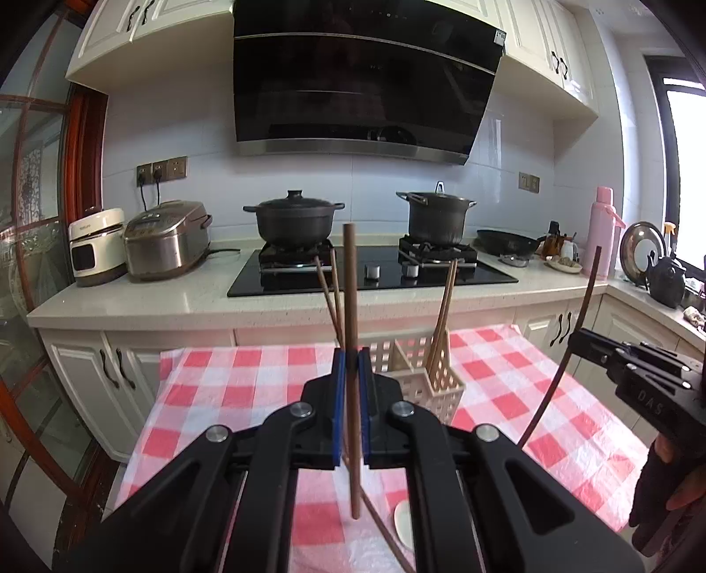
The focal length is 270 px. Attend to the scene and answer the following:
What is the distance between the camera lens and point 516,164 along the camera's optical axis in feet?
3.693

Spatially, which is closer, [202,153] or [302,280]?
[302,280]

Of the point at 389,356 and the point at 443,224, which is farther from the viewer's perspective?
the point at 443,224

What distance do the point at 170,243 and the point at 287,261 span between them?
1.153ft

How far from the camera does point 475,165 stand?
3.598 feet

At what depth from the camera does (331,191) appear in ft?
3.389

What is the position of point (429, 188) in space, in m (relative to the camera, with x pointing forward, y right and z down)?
(1.102, 0.340, -0.443)

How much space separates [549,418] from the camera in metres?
0.334

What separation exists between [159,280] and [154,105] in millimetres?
802

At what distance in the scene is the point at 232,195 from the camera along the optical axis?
3.145ft

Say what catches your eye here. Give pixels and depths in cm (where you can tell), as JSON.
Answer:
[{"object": "held stick", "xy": [351, 294]}, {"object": "small white dish", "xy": [404, 524]}, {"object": "checked cloth", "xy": [247, 388], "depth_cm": 43.1}]

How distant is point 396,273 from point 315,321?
293 mm

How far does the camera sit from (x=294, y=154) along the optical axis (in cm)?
95.1

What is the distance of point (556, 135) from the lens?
1068mm

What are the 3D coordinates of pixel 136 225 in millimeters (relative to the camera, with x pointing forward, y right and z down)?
(596, -630, -188)

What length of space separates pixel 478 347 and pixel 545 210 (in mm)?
1235

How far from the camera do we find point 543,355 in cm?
50.8

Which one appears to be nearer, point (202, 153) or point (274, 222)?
point (274, 222)
